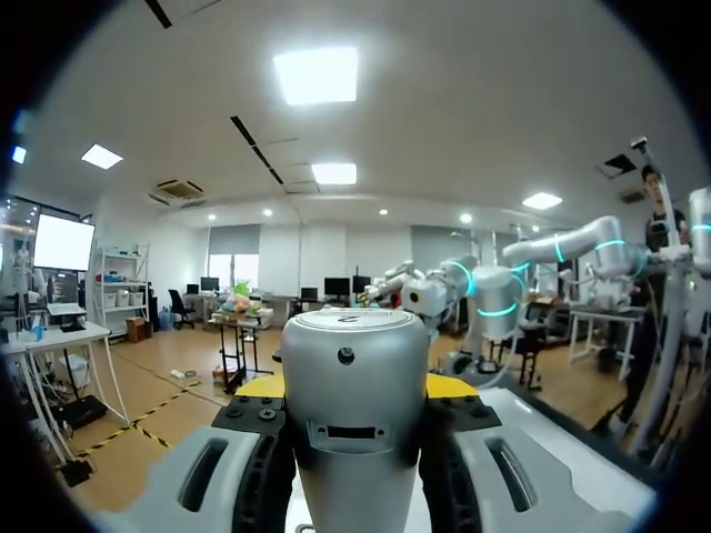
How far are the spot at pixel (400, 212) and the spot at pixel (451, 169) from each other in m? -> 1.8 meters
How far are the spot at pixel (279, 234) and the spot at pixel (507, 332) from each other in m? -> 4.8 meters
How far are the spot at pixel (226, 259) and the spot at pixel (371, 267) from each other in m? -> 3.2 meters
